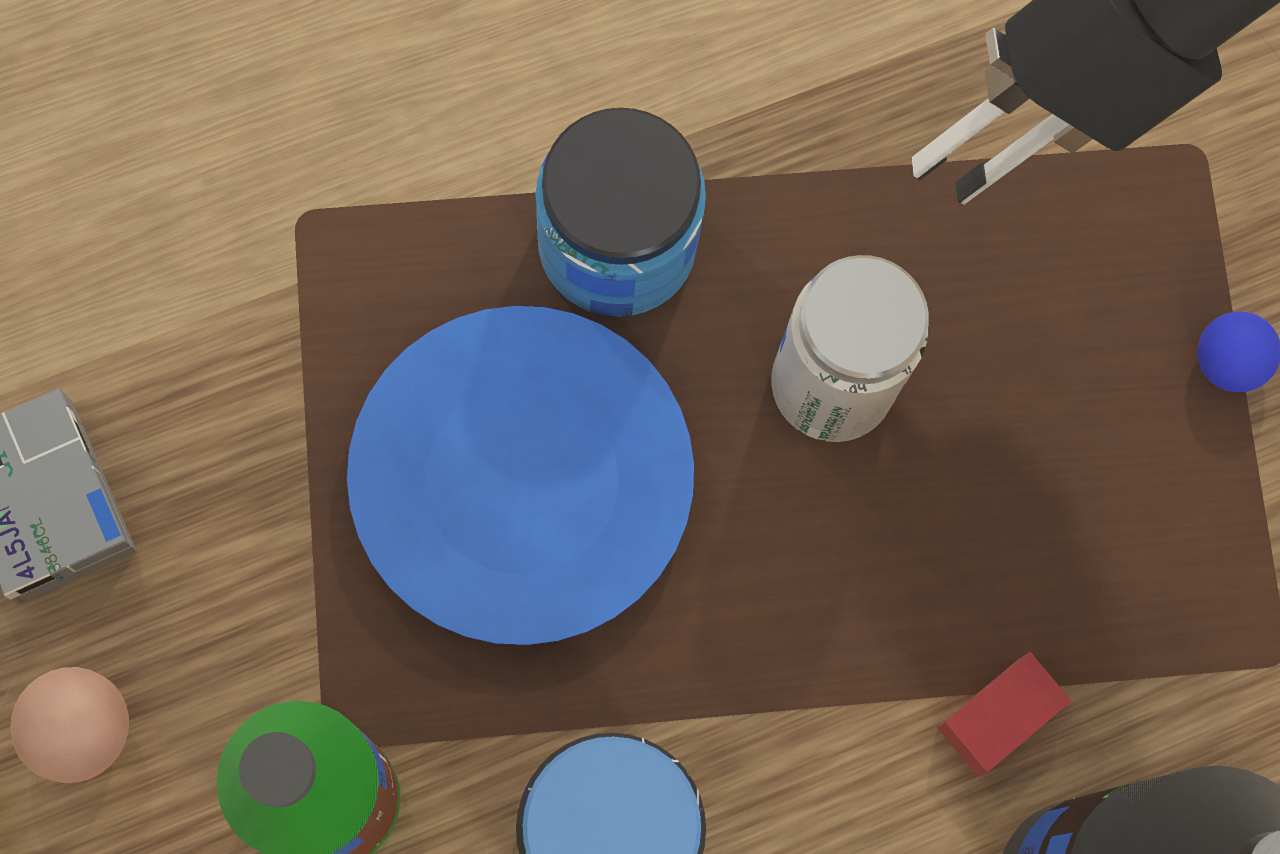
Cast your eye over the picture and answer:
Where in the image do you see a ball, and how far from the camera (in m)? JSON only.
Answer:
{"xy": [1239, 352], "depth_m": 1.081}

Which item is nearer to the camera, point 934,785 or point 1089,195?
point 934,785

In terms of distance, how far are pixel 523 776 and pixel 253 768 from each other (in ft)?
0.771

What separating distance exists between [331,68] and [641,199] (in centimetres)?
107.6

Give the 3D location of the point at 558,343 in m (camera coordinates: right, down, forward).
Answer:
(-0.043, -0.044, 1.097)

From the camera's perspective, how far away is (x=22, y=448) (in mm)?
1059

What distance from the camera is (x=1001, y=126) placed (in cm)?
115.0

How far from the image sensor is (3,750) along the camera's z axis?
3.456ft

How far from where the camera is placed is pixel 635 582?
1.065 m

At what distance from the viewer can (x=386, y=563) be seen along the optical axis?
3.485 ft

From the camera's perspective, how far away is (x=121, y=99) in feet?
6.624

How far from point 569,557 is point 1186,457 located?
33.3 cm

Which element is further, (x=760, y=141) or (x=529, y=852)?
(x=760, y=141)

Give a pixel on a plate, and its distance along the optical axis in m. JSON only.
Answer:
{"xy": [520, 475], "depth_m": 1.091}

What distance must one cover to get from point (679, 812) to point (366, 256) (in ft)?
1.217

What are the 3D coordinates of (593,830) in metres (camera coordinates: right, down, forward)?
(-0.020, 0.177, 0.911)

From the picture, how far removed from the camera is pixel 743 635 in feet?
3.540

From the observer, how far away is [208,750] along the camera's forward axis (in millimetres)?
1057

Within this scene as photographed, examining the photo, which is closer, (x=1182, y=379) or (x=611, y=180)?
(x=611, y=180)
